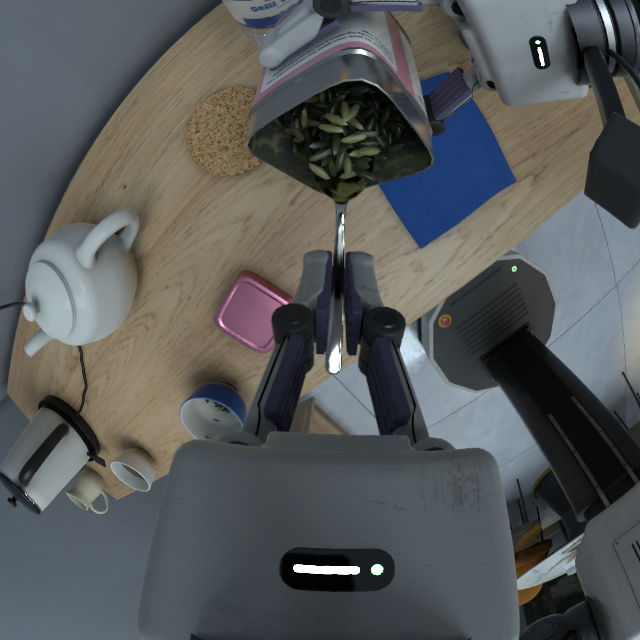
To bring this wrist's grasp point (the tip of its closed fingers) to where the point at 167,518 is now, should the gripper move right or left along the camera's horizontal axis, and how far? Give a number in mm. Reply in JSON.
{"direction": "left", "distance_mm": 36}

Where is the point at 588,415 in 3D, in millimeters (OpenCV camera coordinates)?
(689, 245, 524)

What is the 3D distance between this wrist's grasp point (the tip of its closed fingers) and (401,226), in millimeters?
194

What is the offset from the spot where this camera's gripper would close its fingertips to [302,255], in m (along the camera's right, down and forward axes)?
(-0.027, -0.054, 0.176)

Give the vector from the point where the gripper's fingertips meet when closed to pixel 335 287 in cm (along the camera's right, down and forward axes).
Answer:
(-0.1, -0.2, 1.0)

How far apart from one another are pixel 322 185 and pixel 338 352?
88 mm

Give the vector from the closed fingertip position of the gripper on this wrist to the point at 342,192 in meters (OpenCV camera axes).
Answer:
(0.002, -0.045, -0.005)

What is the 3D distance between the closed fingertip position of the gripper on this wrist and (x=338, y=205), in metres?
0.038

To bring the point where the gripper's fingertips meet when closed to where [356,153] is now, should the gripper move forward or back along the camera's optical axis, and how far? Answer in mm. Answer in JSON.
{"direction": "back", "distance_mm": 20}

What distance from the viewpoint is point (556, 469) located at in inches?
20.25

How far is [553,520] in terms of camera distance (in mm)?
2138

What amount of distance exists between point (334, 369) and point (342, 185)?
0.323 ft

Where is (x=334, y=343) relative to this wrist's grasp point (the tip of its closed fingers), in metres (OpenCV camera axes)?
(0.000, 0.027, 0.027)

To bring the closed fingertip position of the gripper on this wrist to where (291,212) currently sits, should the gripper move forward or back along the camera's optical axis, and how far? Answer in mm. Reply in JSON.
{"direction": "forward", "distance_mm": 158}

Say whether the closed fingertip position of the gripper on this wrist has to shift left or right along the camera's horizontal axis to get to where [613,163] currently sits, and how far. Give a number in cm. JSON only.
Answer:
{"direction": "right", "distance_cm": 6.8}

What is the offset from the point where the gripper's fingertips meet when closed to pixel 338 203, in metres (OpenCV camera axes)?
(0.000, -0.038, -0.009)

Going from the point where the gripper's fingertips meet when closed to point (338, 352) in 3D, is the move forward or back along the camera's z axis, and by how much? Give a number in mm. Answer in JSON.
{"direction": "forward", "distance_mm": 30}

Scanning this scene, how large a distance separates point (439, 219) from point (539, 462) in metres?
2.333

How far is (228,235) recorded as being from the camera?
1.003 feet

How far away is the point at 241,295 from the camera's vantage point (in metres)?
0.316
